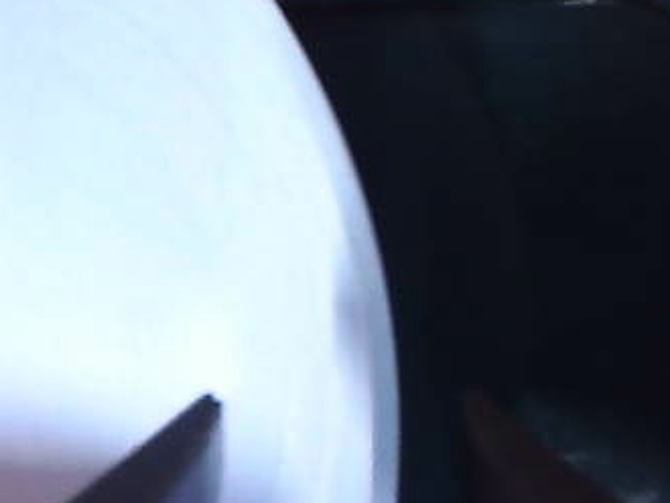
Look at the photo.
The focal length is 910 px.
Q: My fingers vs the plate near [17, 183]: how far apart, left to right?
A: left 64 mm
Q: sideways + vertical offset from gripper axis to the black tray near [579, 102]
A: right 34 mm; up 38 mm
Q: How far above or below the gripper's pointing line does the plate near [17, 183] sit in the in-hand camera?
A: up 10 mm
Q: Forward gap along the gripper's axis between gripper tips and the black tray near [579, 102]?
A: 23 mm
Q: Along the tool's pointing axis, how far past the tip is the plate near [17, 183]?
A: 67 mm
